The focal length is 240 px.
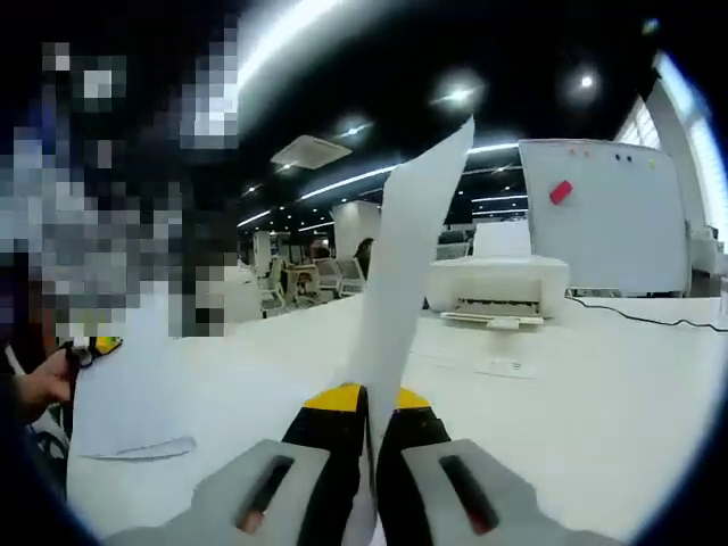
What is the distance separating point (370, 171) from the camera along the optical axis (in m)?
4.251

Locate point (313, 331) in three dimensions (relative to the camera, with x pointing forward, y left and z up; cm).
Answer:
(59.7, 13.4, -14.4)

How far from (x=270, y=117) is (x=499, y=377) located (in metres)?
3.227

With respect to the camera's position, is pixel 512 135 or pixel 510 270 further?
pixel 512 135

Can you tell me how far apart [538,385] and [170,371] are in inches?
24.96

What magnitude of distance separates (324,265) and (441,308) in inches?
129.11

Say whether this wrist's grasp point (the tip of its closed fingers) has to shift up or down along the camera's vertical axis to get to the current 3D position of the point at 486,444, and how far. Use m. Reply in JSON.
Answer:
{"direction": "down", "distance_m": 0.113}

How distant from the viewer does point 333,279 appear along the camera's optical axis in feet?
12.275

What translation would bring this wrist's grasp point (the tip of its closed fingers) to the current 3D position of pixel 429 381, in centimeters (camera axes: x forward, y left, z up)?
(19.2, -8.3, -10.0)

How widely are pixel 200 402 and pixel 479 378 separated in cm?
41.6

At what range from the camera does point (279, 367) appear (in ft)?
1.273

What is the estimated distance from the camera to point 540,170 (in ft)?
2.211

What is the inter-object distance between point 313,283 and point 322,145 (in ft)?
7.781

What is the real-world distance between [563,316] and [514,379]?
372 millimetres

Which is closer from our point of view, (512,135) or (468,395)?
(468,395)

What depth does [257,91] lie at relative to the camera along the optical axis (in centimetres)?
176.9

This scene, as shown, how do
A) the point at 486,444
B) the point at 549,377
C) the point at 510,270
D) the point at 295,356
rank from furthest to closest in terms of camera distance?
the point at 510,270 → the point at 295,356 → the point at 549,377 → the point at 486,444

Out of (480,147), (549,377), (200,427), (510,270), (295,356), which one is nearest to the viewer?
(200,427)

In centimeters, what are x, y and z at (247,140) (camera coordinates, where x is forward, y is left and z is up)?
(268.2, 166.1, 190.9)

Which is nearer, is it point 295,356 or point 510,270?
point 295,356

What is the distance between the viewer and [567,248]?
66.0 cm

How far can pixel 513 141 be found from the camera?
284.0cm

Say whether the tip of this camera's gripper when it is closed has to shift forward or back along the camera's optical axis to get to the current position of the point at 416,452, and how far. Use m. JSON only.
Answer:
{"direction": "back", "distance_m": 0.073}

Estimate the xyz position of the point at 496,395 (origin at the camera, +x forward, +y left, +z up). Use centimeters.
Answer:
(25.3, -17.3, -15.7)

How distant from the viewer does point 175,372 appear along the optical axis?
1.070 feet

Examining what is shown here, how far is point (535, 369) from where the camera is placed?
287 millimetres

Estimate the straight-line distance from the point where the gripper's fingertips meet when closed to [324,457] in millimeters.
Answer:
79
